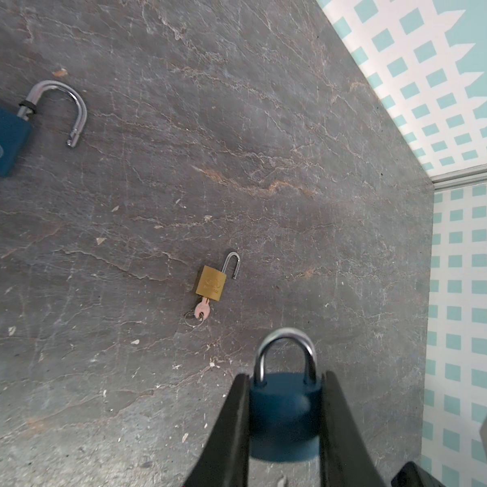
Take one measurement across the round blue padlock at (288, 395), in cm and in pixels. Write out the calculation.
Actual span ≈ 2.1 cm
Edge pixels: (249, 395), (321, 395)
Apparent span = 321 − 249 = 72 px
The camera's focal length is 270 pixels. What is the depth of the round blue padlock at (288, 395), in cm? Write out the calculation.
Depth = focal length × actual span / apparent span = 270 × 2.1 / 72 = 7.9 cm
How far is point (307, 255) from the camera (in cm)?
35.5
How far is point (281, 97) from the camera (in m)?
0.345
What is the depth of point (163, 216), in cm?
23.1
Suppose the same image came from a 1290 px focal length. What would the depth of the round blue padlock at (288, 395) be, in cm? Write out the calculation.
Depth = focal length × actual span / apparent span = 1290 × 2.1 / 72 = 37.6 cm
